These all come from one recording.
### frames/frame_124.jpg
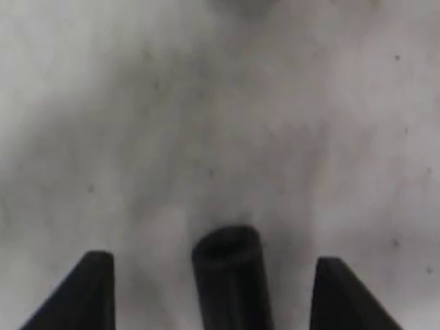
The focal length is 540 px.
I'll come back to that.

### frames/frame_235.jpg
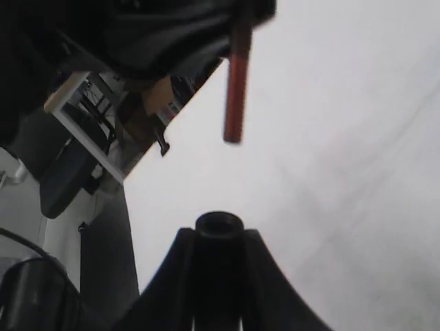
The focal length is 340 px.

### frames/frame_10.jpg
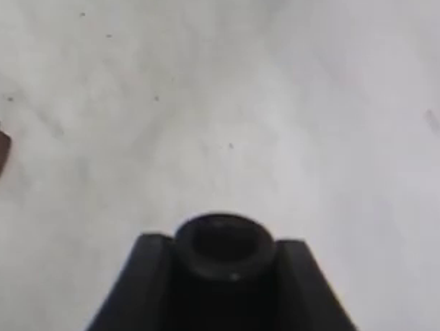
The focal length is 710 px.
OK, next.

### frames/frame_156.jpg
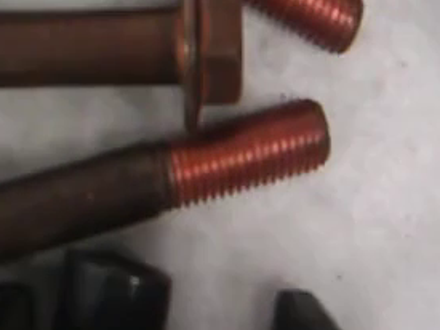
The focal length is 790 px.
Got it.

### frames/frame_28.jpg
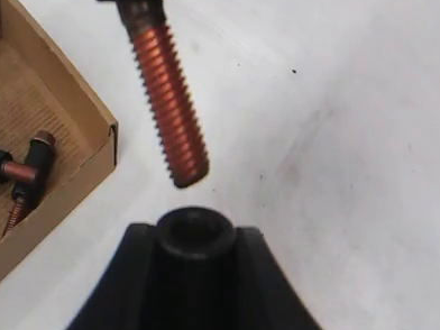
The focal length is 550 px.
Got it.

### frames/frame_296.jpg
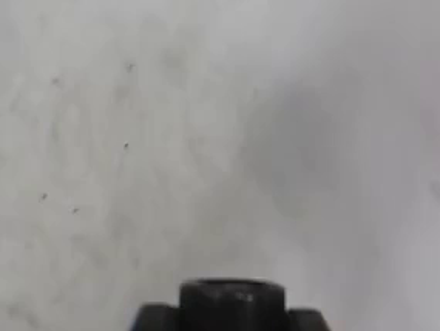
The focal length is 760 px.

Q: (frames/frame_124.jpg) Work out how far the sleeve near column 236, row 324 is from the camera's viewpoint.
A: 125 mm
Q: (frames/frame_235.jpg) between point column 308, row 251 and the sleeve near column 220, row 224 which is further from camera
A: Point column 308, row 251
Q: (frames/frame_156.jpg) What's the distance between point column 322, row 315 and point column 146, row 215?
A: 30 mm
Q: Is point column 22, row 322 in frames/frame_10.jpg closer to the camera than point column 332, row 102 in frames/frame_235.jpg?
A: Yes
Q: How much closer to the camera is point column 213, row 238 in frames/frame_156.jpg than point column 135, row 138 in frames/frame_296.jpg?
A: 177 mm
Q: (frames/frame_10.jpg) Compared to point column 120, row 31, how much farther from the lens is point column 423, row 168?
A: 53 mm
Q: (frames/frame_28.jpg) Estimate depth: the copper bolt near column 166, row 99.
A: 103 mm
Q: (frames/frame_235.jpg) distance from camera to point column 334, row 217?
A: 311 mm
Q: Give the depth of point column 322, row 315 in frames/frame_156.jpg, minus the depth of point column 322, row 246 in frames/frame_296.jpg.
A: -204 mm
